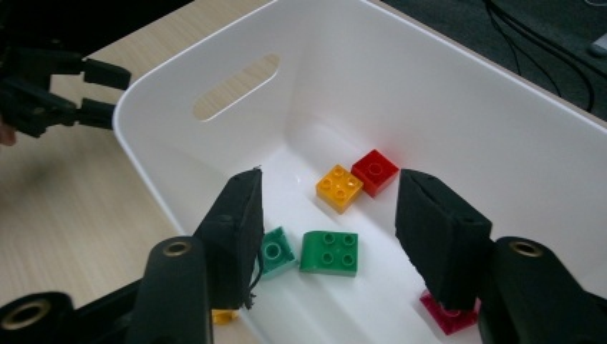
(1) Rejecting the object shown lower in the frame, which of the green studded brick at pixel (329, 254) or the orange brick at pixel (340, 188) would be chosen?
Solution: the orange brick
(2) If someone viewed this photo upside down, would the green studded brick at pixel (329, 254) look higher than the orange brick at pixel (340, 188) to them?
Solution: yes
